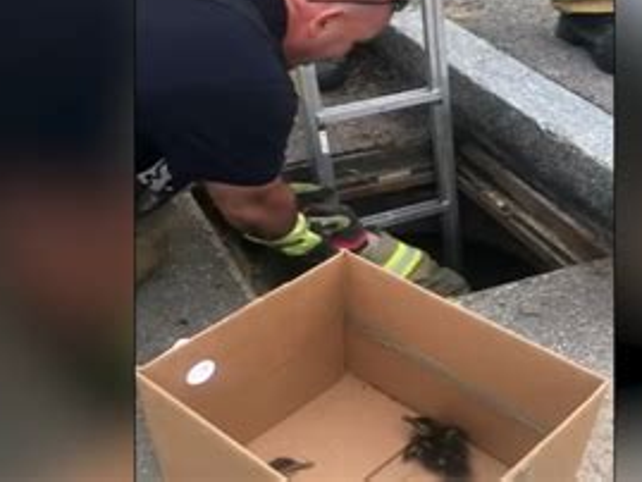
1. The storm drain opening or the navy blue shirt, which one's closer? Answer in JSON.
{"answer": "navy blue shirt"}
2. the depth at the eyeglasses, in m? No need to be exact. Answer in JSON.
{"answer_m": 2.6}
